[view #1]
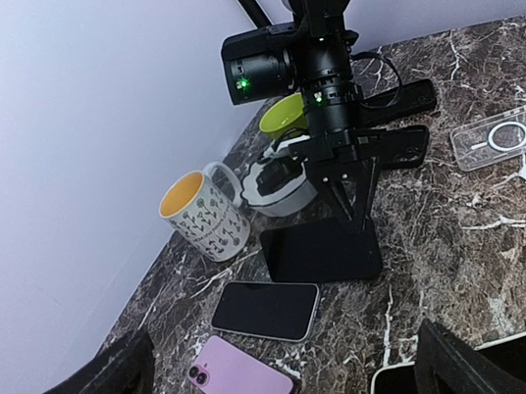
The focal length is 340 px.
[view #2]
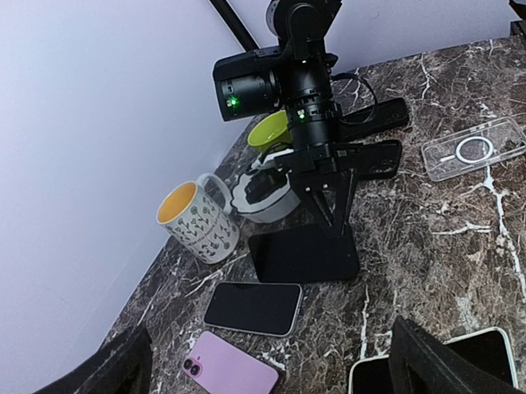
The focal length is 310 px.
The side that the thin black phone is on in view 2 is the right.
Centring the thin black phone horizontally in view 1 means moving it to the left.
